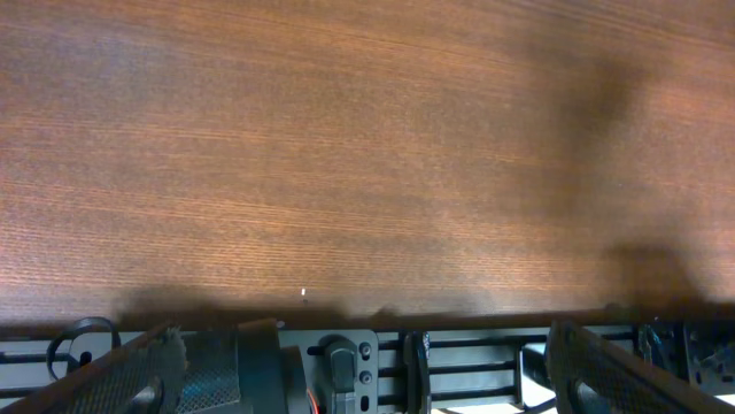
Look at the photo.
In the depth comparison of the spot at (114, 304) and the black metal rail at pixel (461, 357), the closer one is the spot at (114, 304).
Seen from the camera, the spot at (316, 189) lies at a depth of 31 cm.
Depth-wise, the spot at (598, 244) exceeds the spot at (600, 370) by 30 cm.
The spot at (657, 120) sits 42 cm from the camera.
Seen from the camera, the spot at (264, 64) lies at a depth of 32 cm.
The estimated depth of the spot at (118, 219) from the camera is 27 cm.
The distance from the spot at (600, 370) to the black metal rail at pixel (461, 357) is 25 cm.
